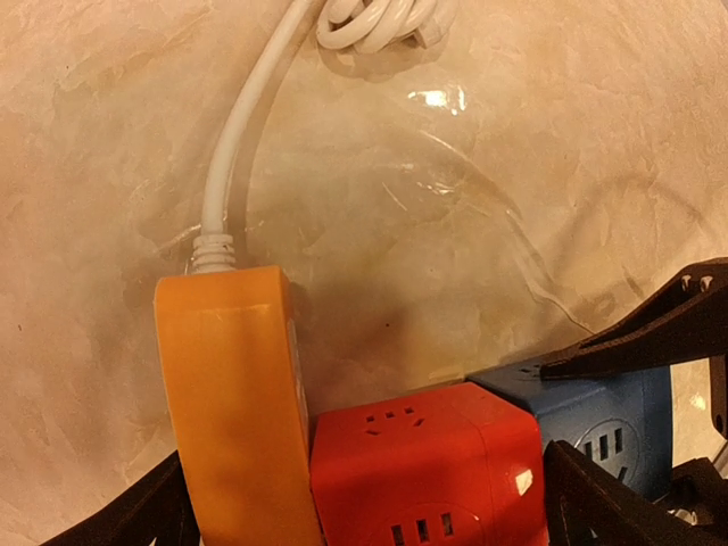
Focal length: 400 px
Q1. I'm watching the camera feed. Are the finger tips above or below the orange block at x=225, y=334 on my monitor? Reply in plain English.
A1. The finger tips appear below the orange block at x=225, y=334 in the photo.

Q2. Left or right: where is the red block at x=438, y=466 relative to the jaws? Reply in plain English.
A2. Relative to the end effector, the red block at x=438, y=466 falls on the right.

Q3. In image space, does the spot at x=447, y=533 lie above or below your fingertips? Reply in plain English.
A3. The spot at x=447, y=533 appears below the fingertips in the photo.

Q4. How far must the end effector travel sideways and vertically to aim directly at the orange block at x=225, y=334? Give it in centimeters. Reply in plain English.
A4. The end effector points straight at the orange block at x=225, y=334 after shifting 3 cm left and 4 cm up.

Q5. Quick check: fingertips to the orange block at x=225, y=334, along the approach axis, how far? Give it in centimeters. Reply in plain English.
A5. Only counting the approach direction, the orange block at x=225, y=334 is forward of the fingertip plane by 1 cm.

